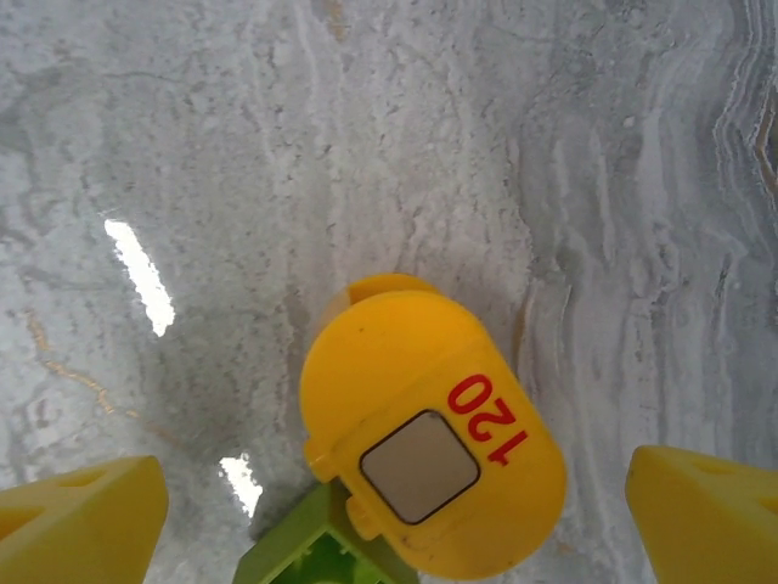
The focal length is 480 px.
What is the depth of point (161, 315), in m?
0.112
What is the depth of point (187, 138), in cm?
10.7
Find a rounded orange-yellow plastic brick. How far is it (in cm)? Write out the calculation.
Location: (426, 426)
Opposite edges: (343, 482), (513, 374)
Apparent span = √((513 - 343)² + (482 - 374)²) = 201 px
Physical span ≈ 3.8 cm
Distance from the camera = focal length × physical span / apparent span = 480 × 3.8 / 201 = 9.1 cm
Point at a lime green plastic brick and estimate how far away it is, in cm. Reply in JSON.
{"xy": [310, 554], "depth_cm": 10.6}
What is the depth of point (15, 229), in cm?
10.7
